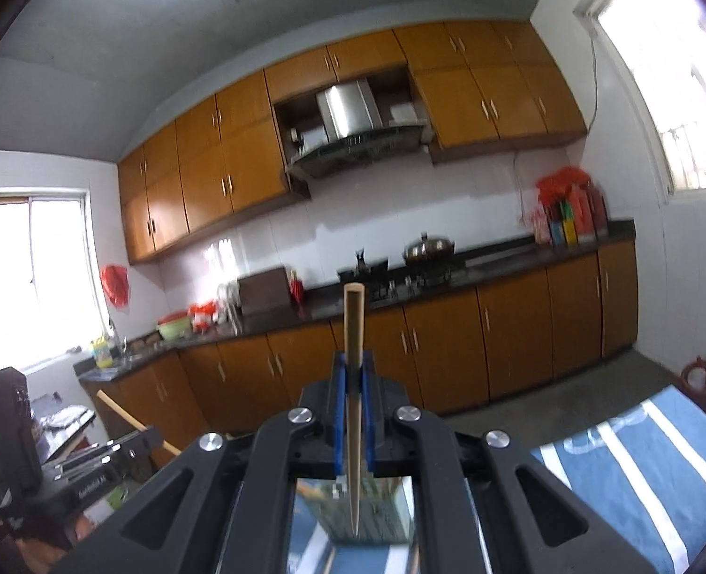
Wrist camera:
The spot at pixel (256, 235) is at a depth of 2.06 metres.
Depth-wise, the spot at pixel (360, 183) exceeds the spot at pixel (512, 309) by 0.58 metres.
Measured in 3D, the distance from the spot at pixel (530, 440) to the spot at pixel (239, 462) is 1.46 metres.
